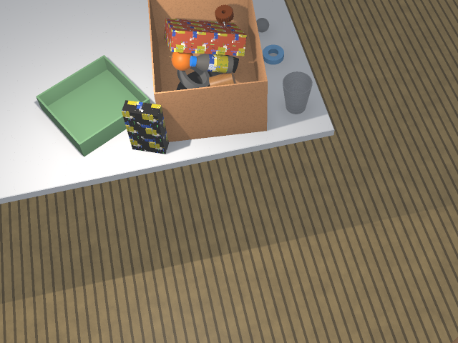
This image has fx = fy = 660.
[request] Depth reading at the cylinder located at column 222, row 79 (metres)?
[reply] Around 1.87 m.
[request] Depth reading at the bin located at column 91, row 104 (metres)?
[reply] Around 1.99 m.
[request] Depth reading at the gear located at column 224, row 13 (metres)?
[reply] Around 1.96 m.
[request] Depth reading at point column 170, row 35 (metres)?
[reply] Around 1.85 m.
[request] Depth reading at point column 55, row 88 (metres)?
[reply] Around 1.97 m.
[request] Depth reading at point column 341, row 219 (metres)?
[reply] Around 2.48 m.
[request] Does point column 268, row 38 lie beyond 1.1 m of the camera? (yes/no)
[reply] Yes.
